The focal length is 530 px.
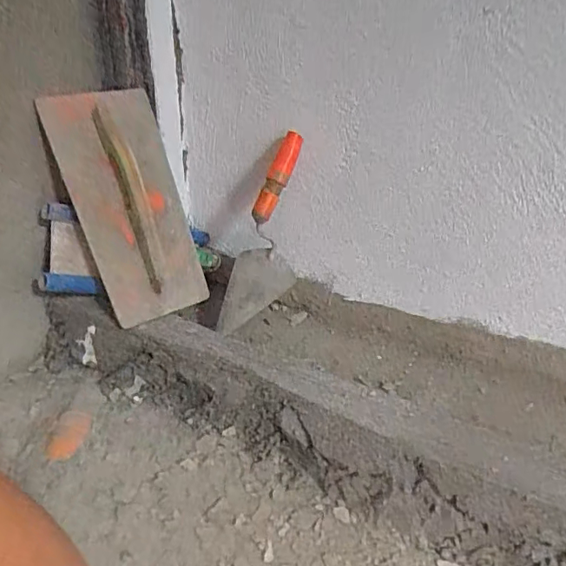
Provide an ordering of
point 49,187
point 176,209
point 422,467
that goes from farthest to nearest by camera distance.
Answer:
point 176,209 > point 49,187 > point 422,467

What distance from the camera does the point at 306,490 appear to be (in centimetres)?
60.7

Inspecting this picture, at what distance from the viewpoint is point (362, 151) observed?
73.1cm

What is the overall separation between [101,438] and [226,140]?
1.533ft

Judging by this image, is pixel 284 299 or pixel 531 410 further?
pixel 284 299

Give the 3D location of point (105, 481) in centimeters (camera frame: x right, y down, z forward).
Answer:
(-20.7, 23.1, 61.5)

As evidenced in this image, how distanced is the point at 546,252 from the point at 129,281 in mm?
564

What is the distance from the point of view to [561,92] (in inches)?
24.55

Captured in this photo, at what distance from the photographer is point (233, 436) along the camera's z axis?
0.669 metres

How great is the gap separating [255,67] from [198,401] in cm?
45.3

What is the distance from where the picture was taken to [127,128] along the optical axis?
28.79 inches

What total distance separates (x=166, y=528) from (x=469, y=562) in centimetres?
31.6

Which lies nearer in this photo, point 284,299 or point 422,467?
point 422,467

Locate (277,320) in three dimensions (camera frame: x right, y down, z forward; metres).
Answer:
(-0.010, 0.064, 0.900)

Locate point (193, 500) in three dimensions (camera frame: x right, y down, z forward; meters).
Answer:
(-0.102, 0.246, 0.598)

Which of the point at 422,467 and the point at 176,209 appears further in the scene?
the point at 176,209

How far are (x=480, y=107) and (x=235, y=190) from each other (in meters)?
0.387

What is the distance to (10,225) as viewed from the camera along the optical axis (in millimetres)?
691

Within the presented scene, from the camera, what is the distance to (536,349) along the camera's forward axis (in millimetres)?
756

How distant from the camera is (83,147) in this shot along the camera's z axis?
68.5 centimetres

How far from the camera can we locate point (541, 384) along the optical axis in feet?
2.490

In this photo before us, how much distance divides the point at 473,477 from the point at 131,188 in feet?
1.787

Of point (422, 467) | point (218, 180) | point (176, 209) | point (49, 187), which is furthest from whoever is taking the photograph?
point (218, 180)
